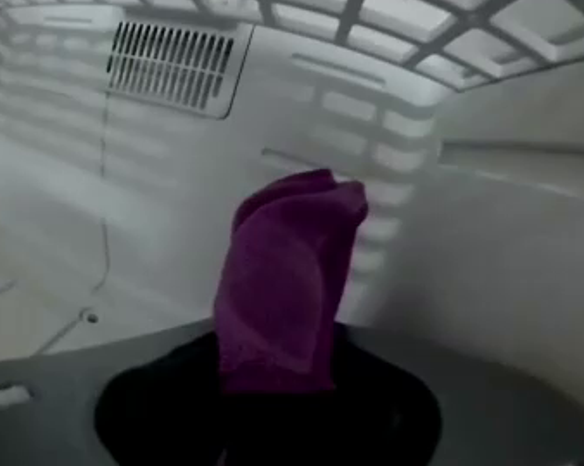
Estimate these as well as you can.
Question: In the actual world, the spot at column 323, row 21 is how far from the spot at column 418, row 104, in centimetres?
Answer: 7.1 centimetres

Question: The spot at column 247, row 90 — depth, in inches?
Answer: 5.2 inches

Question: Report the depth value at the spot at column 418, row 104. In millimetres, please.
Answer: 127 millimetres

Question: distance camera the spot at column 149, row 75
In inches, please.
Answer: 5.1 inches

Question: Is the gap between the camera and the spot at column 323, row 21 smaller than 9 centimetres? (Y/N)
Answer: N

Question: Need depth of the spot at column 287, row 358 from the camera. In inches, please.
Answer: 3.3 inches

